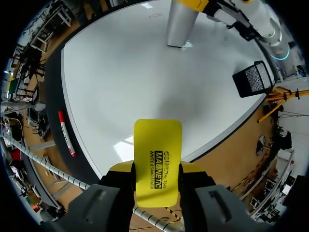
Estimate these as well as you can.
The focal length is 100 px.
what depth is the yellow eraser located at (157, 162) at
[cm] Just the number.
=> 9.0
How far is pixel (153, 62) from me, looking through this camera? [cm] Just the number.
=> 21.3
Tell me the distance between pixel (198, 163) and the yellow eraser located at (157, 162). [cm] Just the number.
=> 18.5
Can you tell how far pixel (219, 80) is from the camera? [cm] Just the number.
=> 21.5
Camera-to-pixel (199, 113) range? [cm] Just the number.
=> 21.5
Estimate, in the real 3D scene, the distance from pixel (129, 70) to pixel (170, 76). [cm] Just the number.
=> 9.5
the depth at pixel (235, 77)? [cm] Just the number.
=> 20.7
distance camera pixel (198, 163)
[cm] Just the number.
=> 22.4
